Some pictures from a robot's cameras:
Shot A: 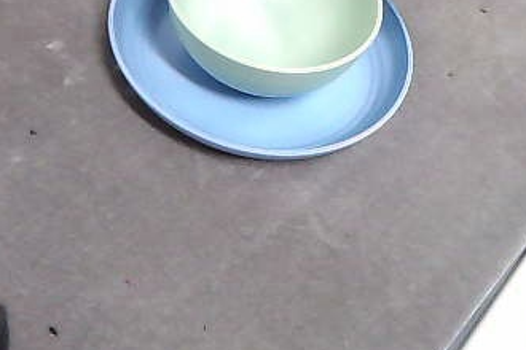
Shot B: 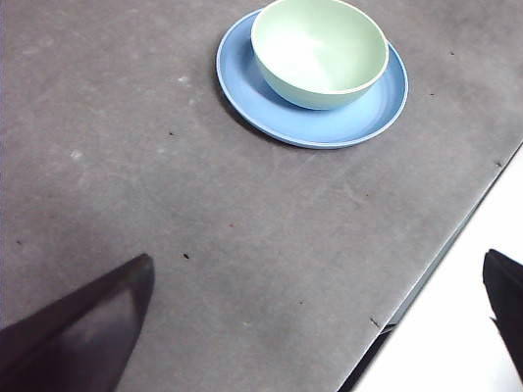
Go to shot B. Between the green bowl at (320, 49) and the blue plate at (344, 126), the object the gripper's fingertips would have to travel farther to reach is the green bowl.
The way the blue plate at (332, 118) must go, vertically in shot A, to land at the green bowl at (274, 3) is up.
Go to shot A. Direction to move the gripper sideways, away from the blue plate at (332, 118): left.
